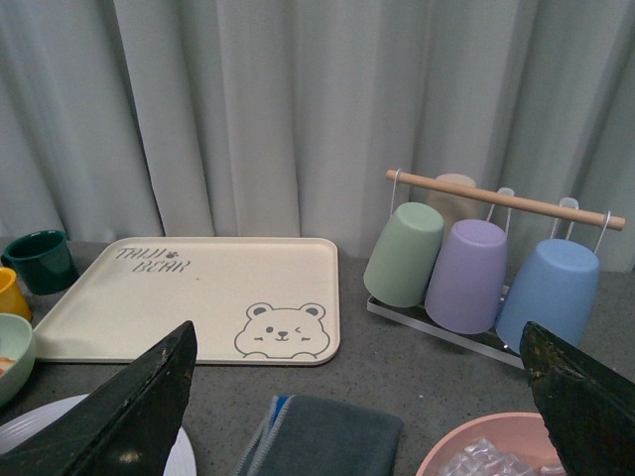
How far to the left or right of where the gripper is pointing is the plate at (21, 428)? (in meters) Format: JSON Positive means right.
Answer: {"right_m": -0.282}
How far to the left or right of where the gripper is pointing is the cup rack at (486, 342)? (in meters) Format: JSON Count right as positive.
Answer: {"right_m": 0.187}
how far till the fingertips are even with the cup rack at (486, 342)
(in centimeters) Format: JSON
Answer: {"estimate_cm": 26.2}
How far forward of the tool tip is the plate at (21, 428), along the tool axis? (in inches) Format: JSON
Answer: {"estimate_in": 5.9}
